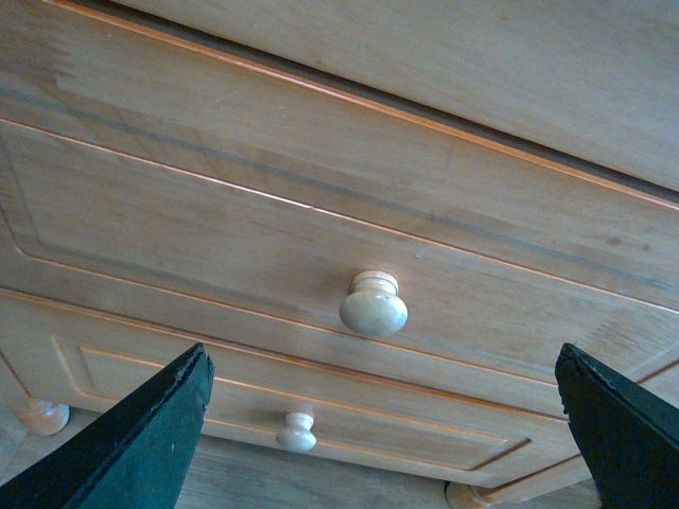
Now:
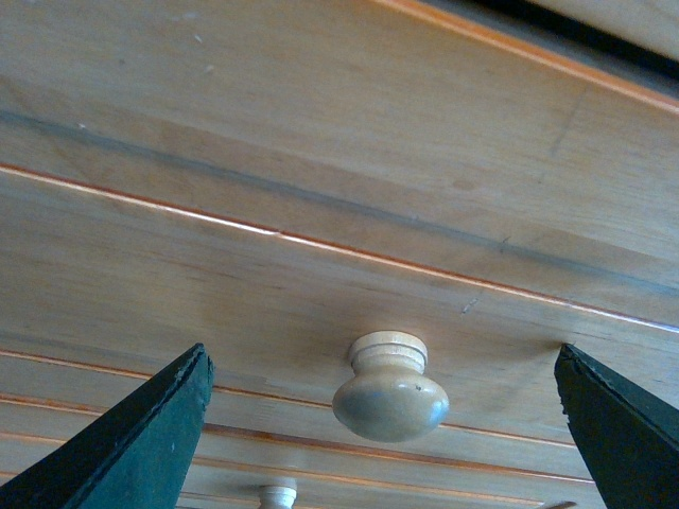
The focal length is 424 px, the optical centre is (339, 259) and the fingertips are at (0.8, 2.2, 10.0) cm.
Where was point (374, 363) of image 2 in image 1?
[364, 287]
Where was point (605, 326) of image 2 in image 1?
[502, 270]
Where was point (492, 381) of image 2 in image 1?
[442, 311]
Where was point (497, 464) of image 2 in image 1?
[459, 392]
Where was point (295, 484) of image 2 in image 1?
[312, 410]
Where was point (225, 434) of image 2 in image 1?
[266, 356]
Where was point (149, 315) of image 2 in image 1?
[234, 257]
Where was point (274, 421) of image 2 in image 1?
[301, 345]
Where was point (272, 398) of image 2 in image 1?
[301, 324]
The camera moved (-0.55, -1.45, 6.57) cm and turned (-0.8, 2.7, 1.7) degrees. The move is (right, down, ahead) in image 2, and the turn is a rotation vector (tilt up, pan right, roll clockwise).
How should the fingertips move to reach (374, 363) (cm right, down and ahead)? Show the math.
Same point in image 1: (364, 287)
Lens distortion: small
Corrected for the turn = (364, 287) rotated by (0.8, -2.7, -1.7) degrees = (345, 281)
Disparity in y = 281 - 363 = -82 px
Pixels from centre = 281 - 259 = 22 px
Depth = (focal length · move down - pixels from centre · move ahead) / disparity = (424 · (-1.45) - 22 · 6.57) / (-82) = (-614.8 - 144.54) / (-82) = -759.34 / (-82) = 9.3 cm
Right of the camera = (x - centre x) · depth / focal length = (374 - 339) · 9.3 / 424 = 0.8 cm
Down from the camera = (y - centre y) · depth / focal length = (363 - 259) · 9.3 / 424 = 2.3 cm
From the fingertips = (right, down, depth) - fingertips = (0.8, 2.3, 9.3) - (0.8, 2.2, 10.0) = (0.0, 0.1, -0.7) cm
Is that point where the fingertips would close? yes
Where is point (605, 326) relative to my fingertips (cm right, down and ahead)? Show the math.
Same point in image 1: (502, 270)
Lens distortion: small
Corrected for the turn = (502, 270) rotated by (0.8, -2.7, -1.7) degrees = (480, 259)
Disparity in x = 480 - 605 = -125 px
Pixels from centre = 480 - 339 = 141 px
Depth = (focal length · move right - pixels from centre · move ahead) / disparity = (424 · (-0.55) - 141 · 6.57) / (-125) = (-233.2 - 926.37) / (-125) = -1159.57 / (-125) = 9.3 cm
Right of the camera = (x - centre x) · depth / focal length = (605 - 339) · 9.3 / 424 = 5.8 cm
Down from the camera = (y - centre y) · depth / focal length = (326 - 259) · 9.3 / 424 = 1.5 cm
From the fingertips = (right, down, depth) - fingertips = (5.8, 1.5, 9.3) - (0.8, 2.2, 10.0) = (5.0, -0.7, -0.7) cm
Is that point where the fingertips would close? no
